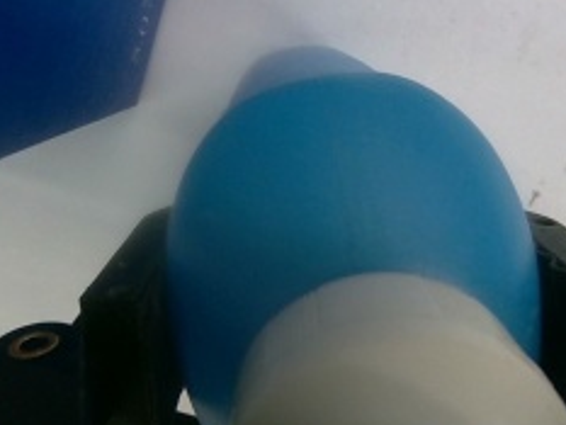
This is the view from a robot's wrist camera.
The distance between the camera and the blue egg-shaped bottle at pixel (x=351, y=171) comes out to 0.076 metres.
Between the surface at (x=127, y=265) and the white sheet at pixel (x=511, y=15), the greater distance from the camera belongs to the white sheet at pixel (x=511, y=15).
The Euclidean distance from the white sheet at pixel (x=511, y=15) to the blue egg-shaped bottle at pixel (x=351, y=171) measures 0.181 metres.
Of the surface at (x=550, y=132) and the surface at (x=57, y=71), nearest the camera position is the surface at (x=57, y=71).
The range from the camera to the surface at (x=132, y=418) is 0.076 metres.
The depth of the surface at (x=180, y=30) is 0.213 metres.
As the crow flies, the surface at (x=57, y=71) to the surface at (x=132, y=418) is 0.080 metres.
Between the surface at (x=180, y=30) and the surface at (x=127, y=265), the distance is 0.154 metres.
